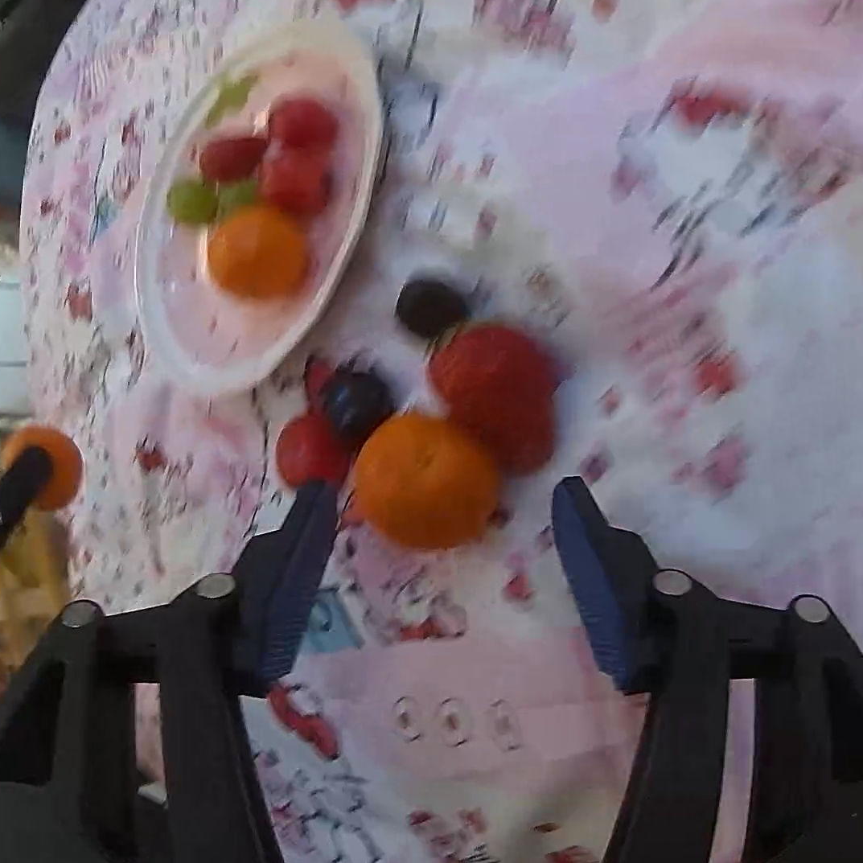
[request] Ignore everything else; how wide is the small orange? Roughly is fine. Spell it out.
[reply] forty-three millimetres
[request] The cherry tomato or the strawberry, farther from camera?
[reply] the cherry tomato
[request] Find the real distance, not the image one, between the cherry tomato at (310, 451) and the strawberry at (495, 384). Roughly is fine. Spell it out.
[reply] seventy-nine millimetres
